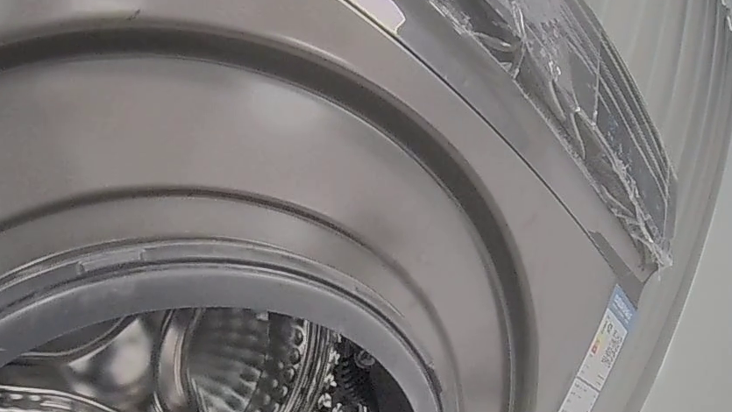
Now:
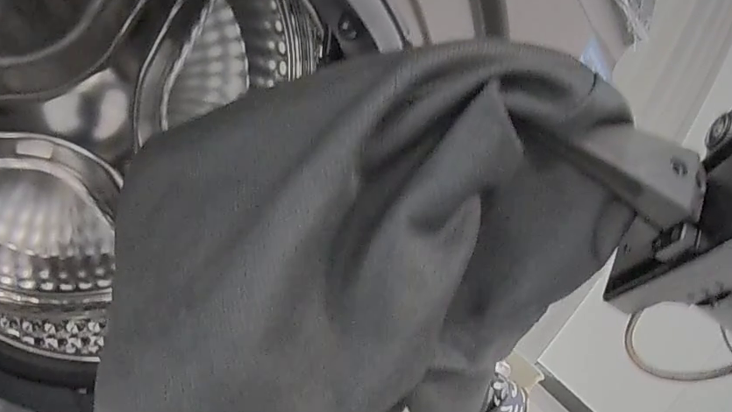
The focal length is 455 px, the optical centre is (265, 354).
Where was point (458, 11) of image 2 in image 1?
[481, 308]
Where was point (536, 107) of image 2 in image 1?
moved
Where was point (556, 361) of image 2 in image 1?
out of view
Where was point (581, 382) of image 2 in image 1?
out of view
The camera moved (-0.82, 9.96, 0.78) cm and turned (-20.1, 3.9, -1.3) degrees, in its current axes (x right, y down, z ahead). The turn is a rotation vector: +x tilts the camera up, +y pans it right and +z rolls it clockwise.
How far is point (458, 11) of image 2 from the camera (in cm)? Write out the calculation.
Match in image 1: (481, 308)
Lens distortion: too large to triangulate
Depth ≈ 22.2 cm
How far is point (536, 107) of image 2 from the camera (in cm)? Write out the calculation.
Match in image 1: it moved, so can't triangulate
Depth ≈ 12.2 cm
